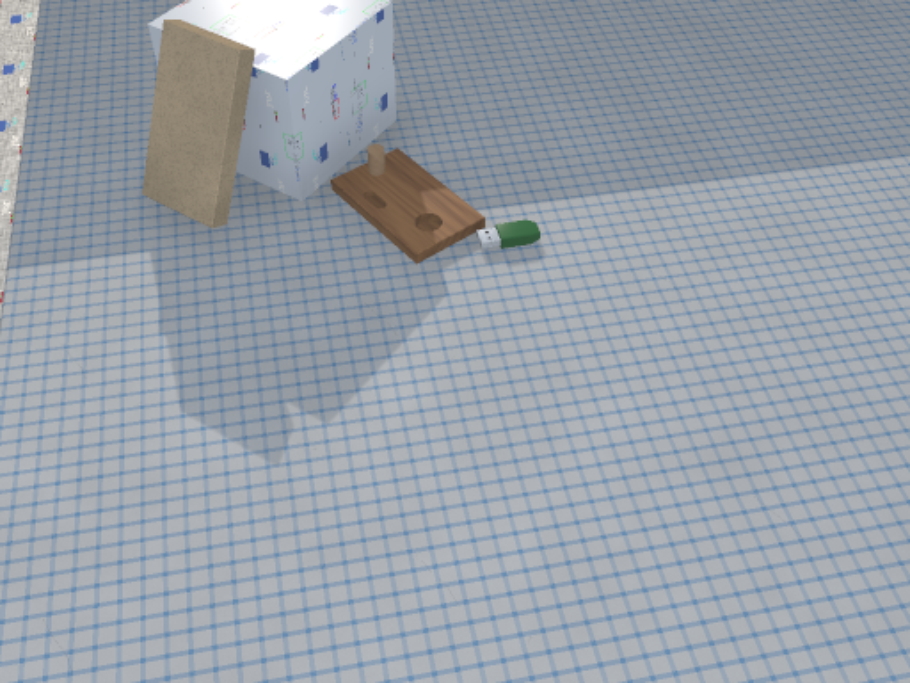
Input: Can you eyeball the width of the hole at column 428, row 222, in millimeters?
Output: 17
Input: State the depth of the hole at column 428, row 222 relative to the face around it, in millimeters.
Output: 6
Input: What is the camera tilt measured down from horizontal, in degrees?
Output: 48
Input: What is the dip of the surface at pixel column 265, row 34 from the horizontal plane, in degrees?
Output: 0
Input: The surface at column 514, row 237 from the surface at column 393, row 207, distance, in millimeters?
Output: 78
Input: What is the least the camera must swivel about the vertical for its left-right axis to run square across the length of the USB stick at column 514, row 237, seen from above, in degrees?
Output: 76
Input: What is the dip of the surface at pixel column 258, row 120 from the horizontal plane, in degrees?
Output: 90
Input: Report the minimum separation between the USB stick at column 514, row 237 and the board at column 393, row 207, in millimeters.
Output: 4
